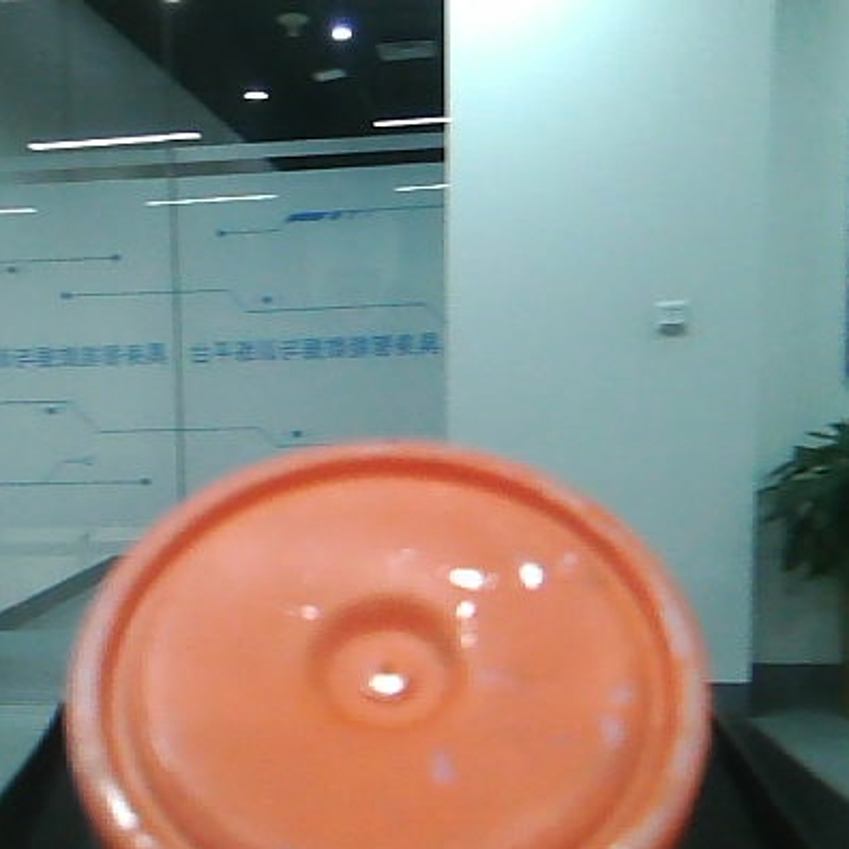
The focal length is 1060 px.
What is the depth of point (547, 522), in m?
0.094
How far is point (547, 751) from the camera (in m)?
0.081
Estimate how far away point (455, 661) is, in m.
0.087
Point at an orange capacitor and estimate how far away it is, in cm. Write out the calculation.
Position in the image: (386, 710)
Edge pixels: (67, 735), (708, 735)
Size in pixels = 708 - 67 = 641 px
True size: about 5.0 cm
Distance = focal length * true size / size in pixels = 1060 * 5.0 / 641 = 8.3 cm
